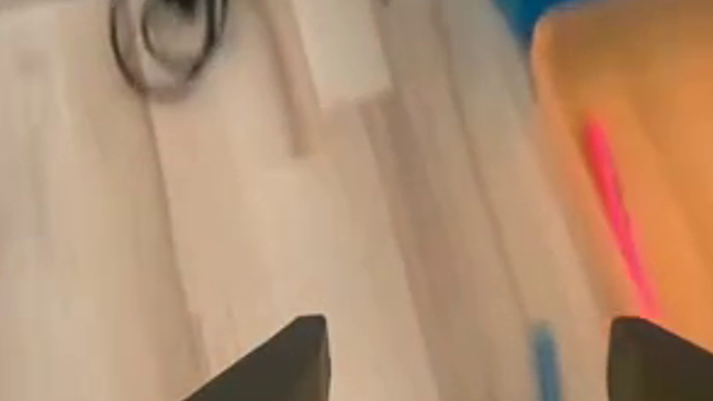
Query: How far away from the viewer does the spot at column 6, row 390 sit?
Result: 412 millimeters
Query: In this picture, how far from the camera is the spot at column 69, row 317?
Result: 420 millimeters
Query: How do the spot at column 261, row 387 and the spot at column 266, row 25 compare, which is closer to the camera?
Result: the spot at column 261, row 387
